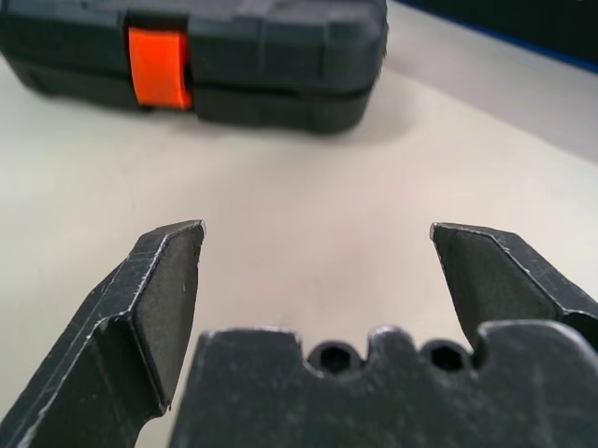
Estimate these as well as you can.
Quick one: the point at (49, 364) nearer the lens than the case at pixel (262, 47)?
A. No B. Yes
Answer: B.
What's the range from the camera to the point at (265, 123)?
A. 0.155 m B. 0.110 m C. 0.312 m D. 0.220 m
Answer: D.
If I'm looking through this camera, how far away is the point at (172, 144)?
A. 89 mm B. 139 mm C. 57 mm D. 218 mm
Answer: D.
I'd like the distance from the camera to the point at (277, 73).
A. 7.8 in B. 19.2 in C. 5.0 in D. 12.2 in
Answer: A.
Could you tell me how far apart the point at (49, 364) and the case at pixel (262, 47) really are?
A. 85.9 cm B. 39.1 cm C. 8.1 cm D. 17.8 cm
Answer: D.
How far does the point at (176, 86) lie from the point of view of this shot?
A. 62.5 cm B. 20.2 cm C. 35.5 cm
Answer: B.
